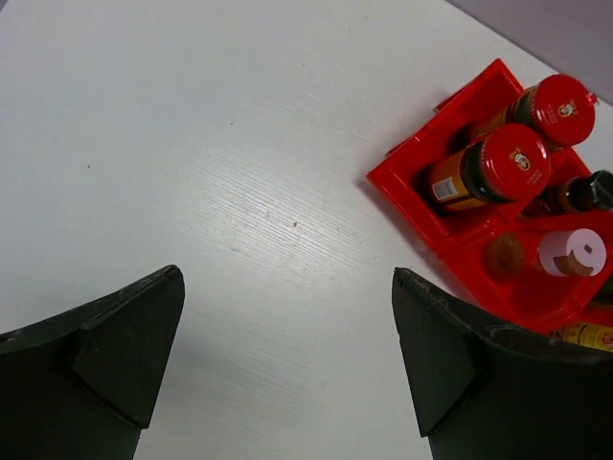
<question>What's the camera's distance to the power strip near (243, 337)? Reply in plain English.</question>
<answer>This image doesn't seem to have a power strip in it.</answer>
<question>How far back from the lens is pixel (375, 41)? Reply in plain English.</question>
<answer>Around 45.0cm.</answer>
<question>How far off is the red tray near (407, 195) from pixel (478, 33)? Reply in plain English.</question>
<answer>~26.7cm</answer>
